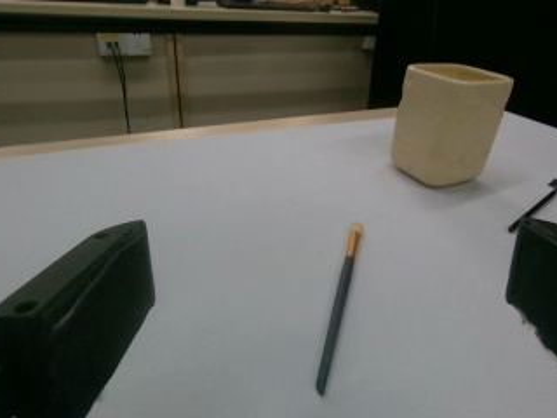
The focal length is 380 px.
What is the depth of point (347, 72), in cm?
180.9
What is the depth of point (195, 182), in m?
0.37
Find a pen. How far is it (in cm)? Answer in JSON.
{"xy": [357, 230], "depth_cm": 30.4}
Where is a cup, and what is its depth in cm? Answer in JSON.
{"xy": [455, 94], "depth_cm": 34.3}
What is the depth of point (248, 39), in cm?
151.1
